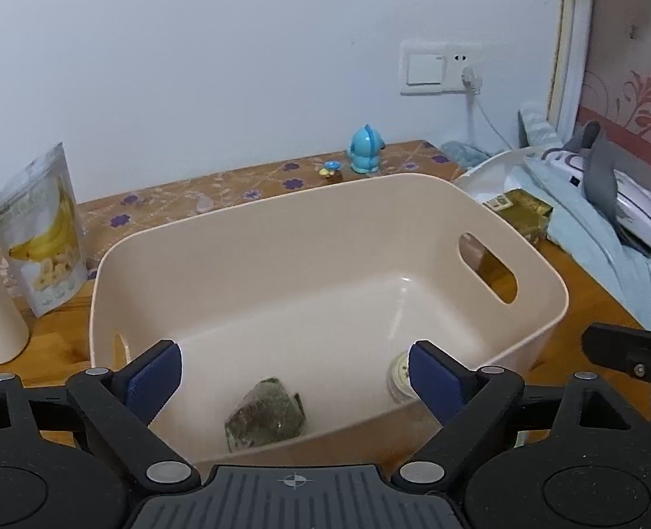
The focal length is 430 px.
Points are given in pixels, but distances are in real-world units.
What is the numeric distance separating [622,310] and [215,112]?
0.596m

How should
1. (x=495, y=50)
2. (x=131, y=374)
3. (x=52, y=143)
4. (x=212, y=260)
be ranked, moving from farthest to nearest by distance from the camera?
(x=495, y=50) > (x=52, y=143) > (x=212, y=260) > (x=131, y=374)

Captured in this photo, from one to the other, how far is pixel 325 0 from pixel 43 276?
52.1 centimetres

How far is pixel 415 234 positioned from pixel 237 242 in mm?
168

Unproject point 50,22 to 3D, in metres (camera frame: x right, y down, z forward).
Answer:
(-0.355, -0.315, 0.409)

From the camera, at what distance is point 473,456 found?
0.229 feet

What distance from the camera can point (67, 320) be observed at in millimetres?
393

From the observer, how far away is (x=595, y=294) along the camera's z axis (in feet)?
1.381

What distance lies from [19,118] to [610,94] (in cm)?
103.4

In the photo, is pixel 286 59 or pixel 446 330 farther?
pixel 286 59

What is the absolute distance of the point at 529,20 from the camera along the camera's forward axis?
26.34 inches

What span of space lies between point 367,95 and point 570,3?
50.4cm

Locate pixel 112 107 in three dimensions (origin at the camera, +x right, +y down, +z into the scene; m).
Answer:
(-0.294, -0.217, 0.517)

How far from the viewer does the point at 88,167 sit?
55.2 cm

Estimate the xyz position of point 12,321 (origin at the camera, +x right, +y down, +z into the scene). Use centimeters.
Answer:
(-30.6, 6.0, 34.0)

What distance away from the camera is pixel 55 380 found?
1.095 ft

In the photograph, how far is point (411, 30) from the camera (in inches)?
24.10

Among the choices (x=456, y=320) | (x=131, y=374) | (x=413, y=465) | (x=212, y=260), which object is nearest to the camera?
(x=413, y=465)

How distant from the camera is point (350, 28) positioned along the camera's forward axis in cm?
57.8

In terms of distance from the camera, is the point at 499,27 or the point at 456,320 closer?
the point at 456,320

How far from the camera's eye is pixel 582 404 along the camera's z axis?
0.078 m

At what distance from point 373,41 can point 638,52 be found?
1.701 feet

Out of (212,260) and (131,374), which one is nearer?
(131,374)
